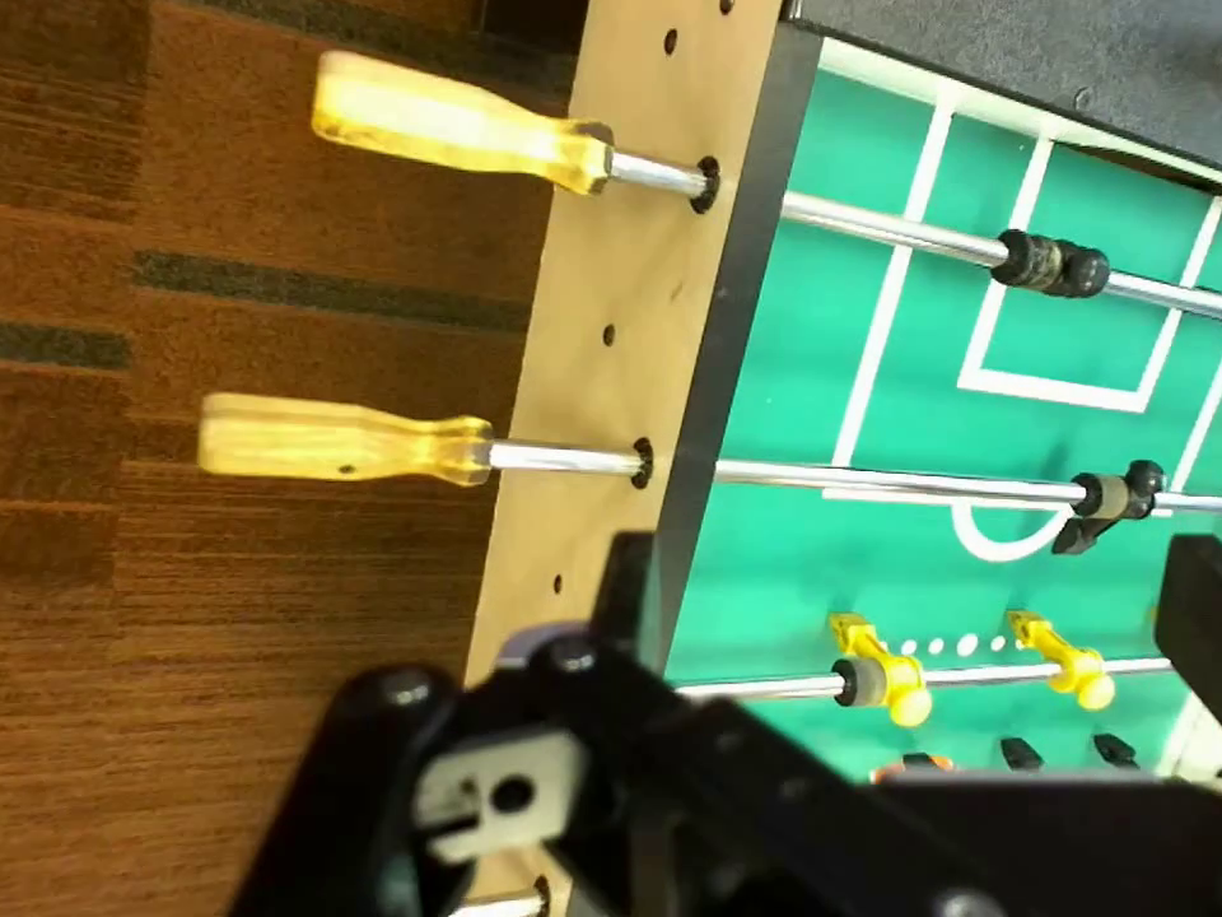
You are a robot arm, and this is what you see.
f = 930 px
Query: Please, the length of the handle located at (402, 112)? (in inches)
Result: 4.8 inches.
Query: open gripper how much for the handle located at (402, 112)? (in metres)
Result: 0.034 metres.
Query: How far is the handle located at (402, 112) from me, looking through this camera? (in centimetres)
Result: 38.0 centimetres.
